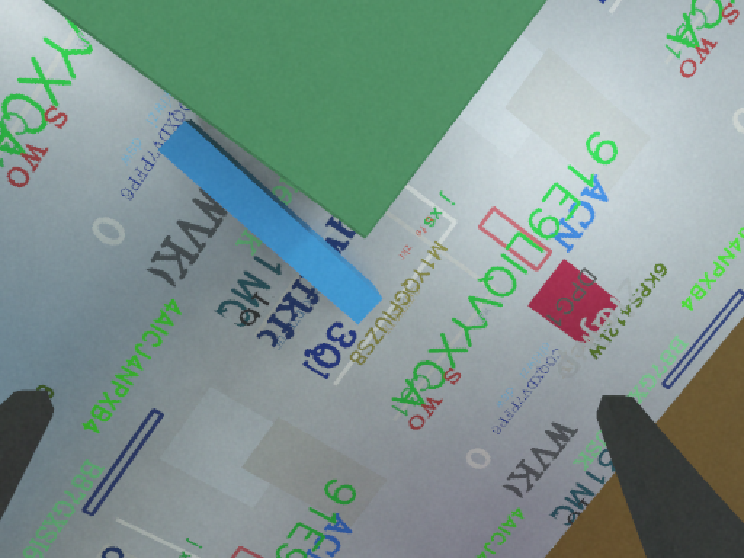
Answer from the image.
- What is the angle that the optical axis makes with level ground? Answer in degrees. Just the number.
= 73
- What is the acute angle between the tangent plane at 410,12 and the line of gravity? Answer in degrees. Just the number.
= 90
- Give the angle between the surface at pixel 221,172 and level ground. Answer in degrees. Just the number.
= 0
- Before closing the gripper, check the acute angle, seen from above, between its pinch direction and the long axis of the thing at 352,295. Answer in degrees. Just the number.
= 43
